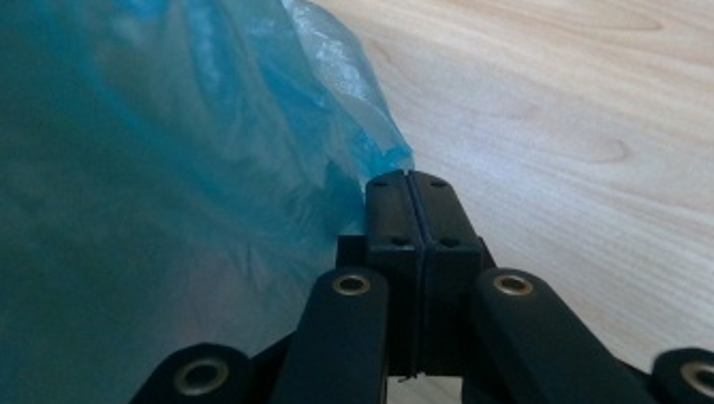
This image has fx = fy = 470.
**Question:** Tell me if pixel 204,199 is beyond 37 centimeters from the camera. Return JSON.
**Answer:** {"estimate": false}

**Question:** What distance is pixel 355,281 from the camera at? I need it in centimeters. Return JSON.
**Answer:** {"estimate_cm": 7.7}

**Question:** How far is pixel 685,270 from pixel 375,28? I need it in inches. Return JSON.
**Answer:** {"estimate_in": 7.4}

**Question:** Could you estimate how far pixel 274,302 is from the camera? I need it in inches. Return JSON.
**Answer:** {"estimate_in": 7.8}

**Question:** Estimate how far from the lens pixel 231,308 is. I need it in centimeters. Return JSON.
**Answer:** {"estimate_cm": 20.0}

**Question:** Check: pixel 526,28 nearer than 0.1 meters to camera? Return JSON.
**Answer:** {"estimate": false}

